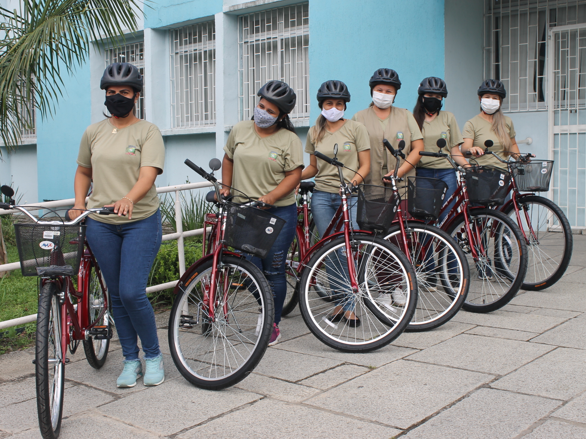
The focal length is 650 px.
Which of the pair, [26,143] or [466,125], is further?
[26,143]

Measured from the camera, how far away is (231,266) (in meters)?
3.83

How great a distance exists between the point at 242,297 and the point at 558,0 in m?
7.13

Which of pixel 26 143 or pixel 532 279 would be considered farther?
pixel 26 143

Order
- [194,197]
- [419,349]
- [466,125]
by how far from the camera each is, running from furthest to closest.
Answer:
[194,197] → [466,125] → [419,349]

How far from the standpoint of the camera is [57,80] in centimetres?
1194

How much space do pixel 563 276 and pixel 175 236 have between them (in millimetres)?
4020

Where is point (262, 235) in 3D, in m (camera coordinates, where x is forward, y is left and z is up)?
(3.80, 0.18, -0.10)

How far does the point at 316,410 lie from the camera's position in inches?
131

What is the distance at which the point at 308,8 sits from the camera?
8.56 metres

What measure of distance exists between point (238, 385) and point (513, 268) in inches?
108

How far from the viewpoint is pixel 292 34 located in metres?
8.98

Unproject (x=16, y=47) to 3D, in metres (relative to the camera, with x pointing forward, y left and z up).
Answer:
(6.22, 2.67, 1.67)

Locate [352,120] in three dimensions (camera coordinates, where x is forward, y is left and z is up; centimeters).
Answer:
(510, -46, 78)

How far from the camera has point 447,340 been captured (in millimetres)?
4514

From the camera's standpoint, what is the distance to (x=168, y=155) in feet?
34.9

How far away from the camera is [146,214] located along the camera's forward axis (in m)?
3.69

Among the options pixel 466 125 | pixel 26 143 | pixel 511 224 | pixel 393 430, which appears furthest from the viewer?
pixel 26 143

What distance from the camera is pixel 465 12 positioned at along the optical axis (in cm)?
885

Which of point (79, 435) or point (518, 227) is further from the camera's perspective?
point (518, 227)

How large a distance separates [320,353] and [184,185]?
1.74 meters

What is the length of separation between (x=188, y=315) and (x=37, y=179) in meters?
9.98

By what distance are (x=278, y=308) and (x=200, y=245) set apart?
242 centimetres
